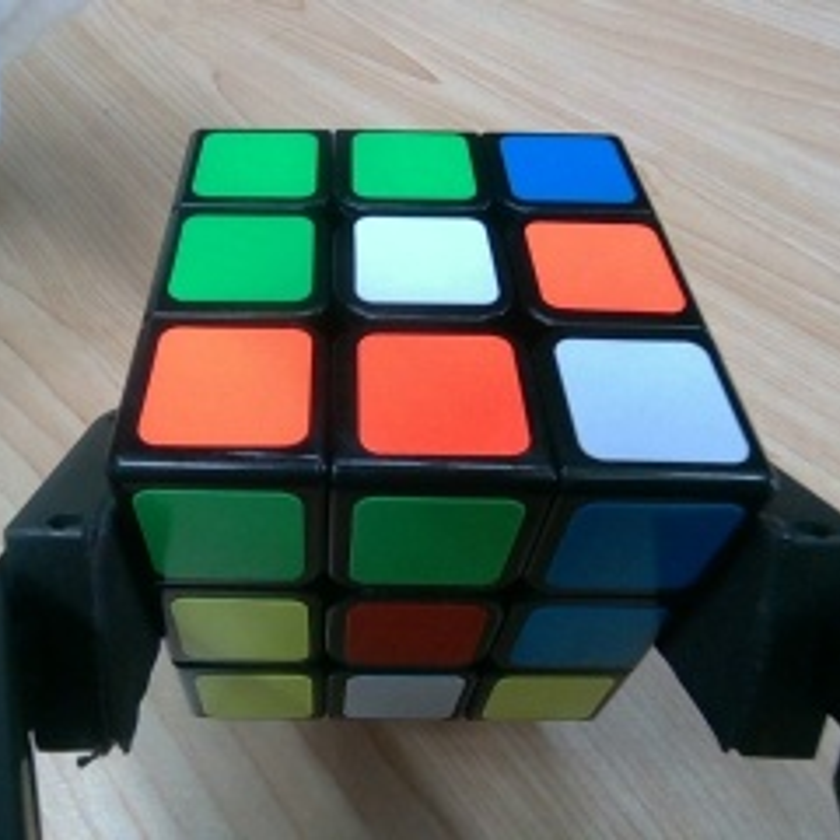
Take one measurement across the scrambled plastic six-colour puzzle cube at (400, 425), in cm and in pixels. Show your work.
Actual span ≈ 5.8 cm
Edges: (117, 425), (747, 425)
Span in the image = 747 - 117 = 630 px
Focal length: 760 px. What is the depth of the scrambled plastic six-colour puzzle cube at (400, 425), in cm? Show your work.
Depth = focal length · actual span / span in the image = 760 · 5.8 / 630 = 7.0 cm
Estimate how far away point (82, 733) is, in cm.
7.2
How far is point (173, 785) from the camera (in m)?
0.12
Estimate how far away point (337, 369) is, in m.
0.07
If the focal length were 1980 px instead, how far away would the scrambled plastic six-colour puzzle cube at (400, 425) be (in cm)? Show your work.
Depth = focal length · actual span / span in the image = 1980 · 5.8 / 630 = 18.2 cm
